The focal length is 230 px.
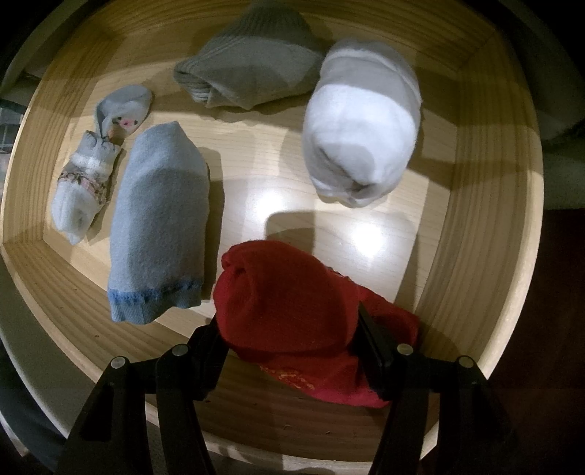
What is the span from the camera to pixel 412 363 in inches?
2.51

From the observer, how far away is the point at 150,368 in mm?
64

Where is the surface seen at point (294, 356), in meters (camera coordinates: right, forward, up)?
(0.001, 0.086, -0.047)

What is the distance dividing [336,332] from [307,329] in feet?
0.041

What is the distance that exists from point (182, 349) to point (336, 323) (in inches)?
2.45

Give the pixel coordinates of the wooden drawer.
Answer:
[486, 205]

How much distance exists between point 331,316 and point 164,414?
0.235 feet

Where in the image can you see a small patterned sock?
(91,172)

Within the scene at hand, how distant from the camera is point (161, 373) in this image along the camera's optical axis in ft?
0.191

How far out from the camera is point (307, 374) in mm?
88

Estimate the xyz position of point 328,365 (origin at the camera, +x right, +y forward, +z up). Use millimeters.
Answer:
(16, 87, -53)

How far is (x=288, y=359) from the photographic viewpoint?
0.282ft

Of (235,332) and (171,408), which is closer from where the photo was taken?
(171,408)

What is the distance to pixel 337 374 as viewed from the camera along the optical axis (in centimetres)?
8.8

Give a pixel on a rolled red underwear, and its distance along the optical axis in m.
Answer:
[289,303], 0.086 m

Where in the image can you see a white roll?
[362, 128]

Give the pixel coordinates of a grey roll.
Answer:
(252, 66)

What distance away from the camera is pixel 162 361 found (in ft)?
0.210

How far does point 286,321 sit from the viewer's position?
0.277ft

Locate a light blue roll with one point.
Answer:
(157,227)

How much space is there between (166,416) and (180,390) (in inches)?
0.44
